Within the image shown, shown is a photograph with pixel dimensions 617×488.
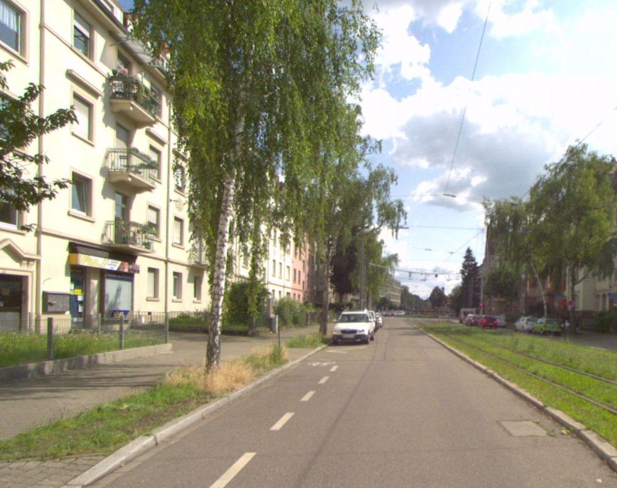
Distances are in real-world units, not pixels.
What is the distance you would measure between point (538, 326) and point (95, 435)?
36787mm

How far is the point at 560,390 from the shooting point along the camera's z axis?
8.37 meters

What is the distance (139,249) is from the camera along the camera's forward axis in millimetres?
23758

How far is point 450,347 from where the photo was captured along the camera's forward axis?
17.7 metres

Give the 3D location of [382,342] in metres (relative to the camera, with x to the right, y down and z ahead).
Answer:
(3.79, 4.90, 22.25)

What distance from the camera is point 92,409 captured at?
7791 mm

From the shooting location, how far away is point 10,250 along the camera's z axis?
1809 centimetres

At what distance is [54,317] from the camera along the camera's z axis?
1967 cm

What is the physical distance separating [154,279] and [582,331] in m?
33.3

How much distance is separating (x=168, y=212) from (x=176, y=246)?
2.05 m

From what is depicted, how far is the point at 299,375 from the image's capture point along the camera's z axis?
11890mm

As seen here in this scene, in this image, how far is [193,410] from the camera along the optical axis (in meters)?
7.52

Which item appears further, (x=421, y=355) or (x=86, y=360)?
(x=421, y=355)

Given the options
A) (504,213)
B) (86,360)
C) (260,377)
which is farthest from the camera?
(504,213)

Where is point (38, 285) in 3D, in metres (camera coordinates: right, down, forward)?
(-9.31, 1.71, 19.17)

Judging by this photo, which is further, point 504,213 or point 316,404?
point 504,213

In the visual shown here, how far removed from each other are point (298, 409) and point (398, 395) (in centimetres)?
205

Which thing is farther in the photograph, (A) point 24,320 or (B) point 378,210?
(B) point 378,210

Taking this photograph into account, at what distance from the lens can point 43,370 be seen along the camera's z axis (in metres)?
10.2

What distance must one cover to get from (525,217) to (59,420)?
4040 cm

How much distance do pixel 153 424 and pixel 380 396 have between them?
157 inches

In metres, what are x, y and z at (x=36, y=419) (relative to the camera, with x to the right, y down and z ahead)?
(-3.64, 2.49, 7.10)

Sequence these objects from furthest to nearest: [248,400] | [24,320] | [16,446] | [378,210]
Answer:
[378,210] > [24,320] > [248,400] > [16,446]
